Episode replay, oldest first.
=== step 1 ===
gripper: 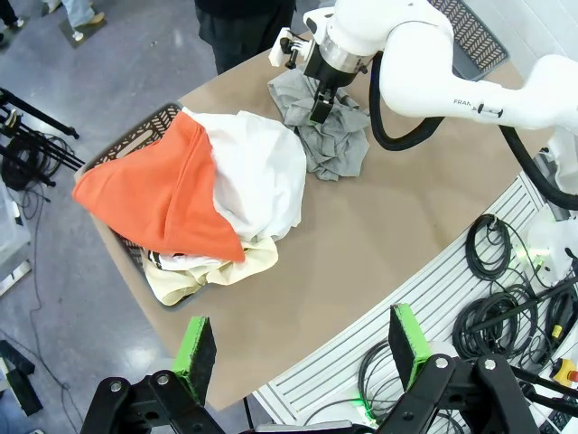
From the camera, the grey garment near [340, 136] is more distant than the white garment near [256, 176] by 15 centimetres.
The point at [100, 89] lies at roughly 156 centimetres from the camera.
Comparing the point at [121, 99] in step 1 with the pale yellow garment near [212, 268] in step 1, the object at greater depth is the point at [121, 99] in step 1.
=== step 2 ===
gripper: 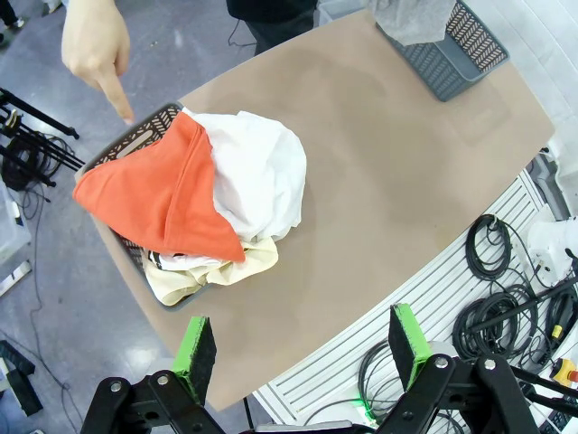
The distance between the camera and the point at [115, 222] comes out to 43 centimetres.
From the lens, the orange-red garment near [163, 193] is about 44 centimetres away.
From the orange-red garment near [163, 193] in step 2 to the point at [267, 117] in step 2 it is 32 centimetres.
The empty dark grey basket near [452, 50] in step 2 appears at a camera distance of 74 centimetres.
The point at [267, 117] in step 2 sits 67 centimetres from the camera.
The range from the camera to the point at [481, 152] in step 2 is 70 centimetres.
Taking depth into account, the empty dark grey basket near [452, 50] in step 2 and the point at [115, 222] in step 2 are 90 centimetres apart.
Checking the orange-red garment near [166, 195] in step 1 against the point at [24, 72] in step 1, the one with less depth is the orange-red garment near [166, 195] in step 1.
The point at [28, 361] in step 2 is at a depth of 128 centimetres.
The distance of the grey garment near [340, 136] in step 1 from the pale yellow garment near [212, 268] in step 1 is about 36 centimetres.
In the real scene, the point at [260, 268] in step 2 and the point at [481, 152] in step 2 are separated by 61 centimetres, point to point.
